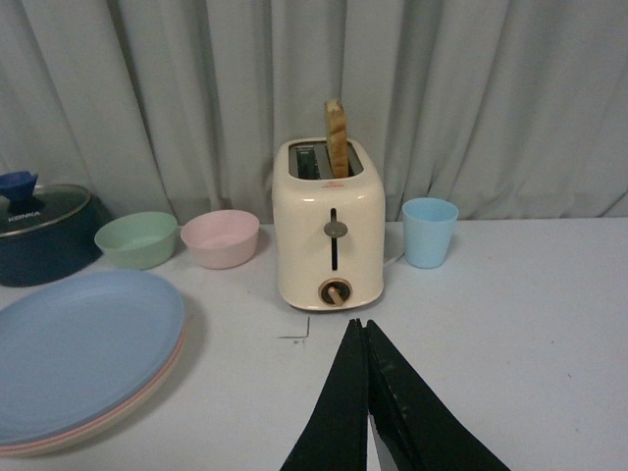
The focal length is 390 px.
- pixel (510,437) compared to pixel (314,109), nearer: Pixel (510,437).
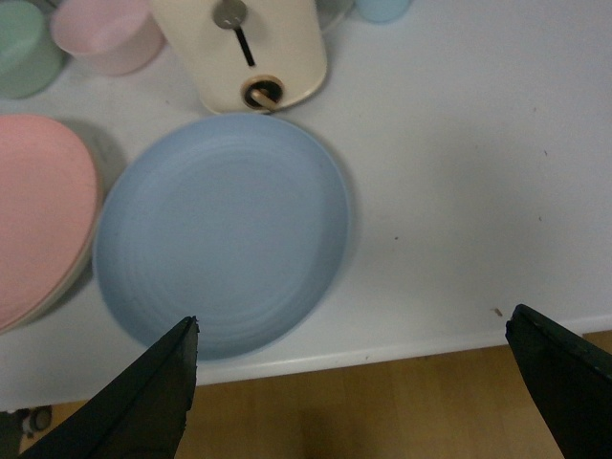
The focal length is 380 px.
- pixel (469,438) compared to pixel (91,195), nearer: Pixel (91,195).
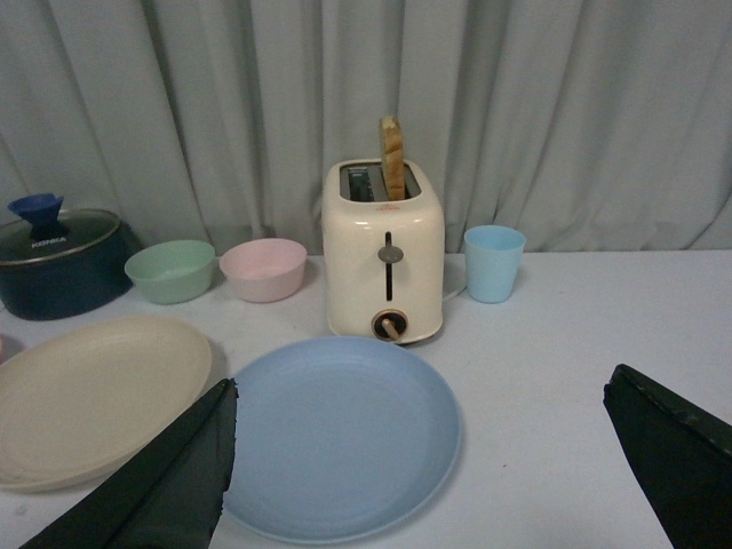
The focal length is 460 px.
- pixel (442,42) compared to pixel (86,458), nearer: Pixel (86,458).
